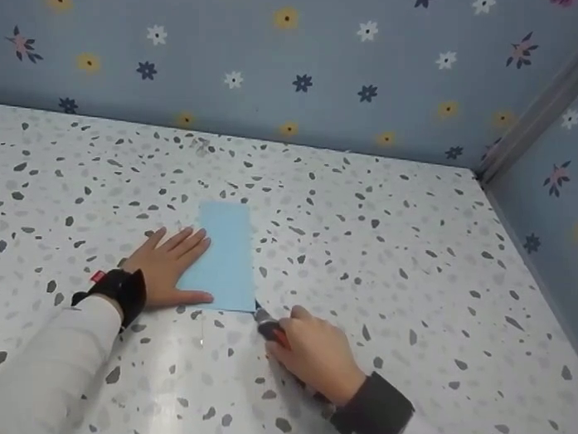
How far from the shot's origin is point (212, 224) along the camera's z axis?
2.352ft

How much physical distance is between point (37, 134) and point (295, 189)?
1.608ft

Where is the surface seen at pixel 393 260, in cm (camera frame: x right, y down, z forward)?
(17.3, 7.4, 79.5)

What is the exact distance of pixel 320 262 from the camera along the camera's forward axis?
2.430 feet

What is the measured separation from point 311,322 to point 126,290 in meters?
0.23

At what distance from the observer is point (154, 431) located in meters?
0.49

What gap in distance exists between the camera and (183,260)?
0.64 metres

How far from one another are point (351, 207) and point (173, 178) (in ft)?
1.10

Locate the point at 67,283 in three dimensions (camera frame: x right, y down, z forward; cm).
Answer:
(-30.8, 9.4, 56.8)

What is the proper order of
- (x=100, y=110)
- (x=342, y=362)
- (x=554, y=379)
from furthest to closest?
1. (x=100, y=110)
2. (x=554, y=379)
3. (x=342, y=362)

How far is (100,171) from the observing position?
72.0 cm

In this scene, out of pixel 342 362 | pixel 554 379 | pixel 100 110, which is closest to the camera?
pixel 342 362

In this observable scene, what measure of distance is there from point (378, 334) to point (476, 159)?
0.56m

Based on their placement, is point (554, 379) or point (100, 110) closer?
point (554, 379)

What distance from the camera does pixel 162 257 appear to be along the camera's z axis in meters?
0.61

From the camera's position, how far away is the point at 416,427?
18.56 inches

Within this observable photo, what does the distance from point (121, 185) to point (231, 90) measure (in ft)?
0.95

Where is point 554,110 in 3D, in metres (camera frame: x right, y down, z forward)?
(0.500, -0.206, 0.953)

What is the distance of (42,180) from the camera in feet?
2.19

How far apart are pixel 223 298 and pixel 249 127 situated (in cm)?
40.8

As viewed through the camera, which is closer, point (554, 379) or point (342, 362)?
point (342, 362)

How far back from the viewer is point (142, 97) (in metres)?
0.81
